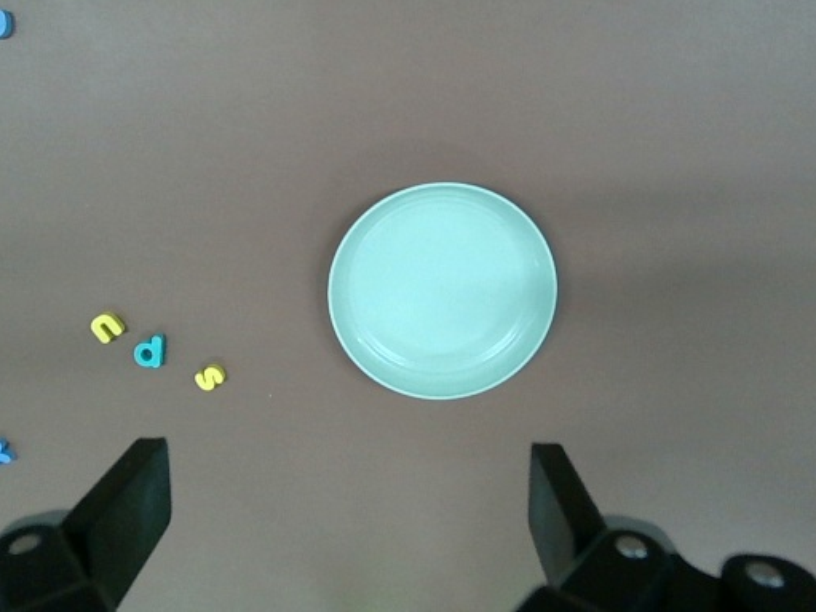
Prompt: Grasp planning: width of the blue plate?
Response: 199 mm.

Prompt: The blue plate is how far from the camera?
Response: 555 mm.

